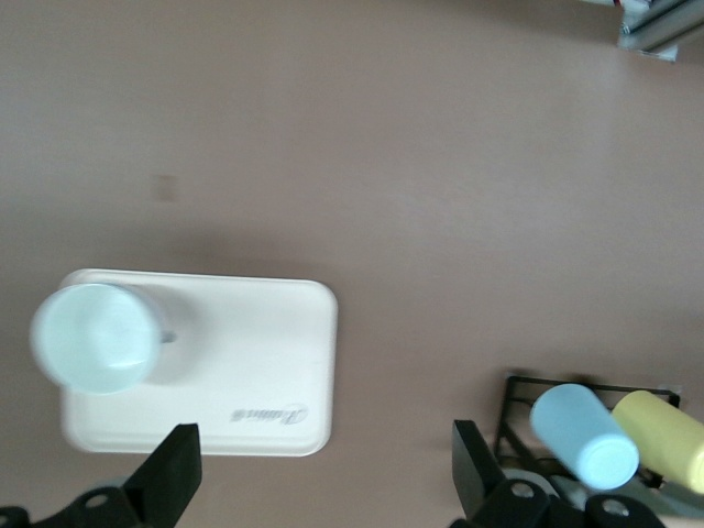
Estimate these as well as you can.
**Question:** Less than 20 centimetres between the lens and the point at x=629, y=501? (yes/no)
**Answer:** yes

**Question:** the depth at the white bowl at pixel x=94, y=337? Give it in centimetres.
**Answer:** 47.8 centimetres

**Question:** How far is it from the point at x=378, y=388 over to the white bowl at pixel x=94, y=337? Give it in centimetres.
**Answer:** 33.6 centimetres

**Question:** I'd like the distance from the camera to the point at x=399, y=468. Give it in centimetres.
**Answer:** 54.2 centimetres

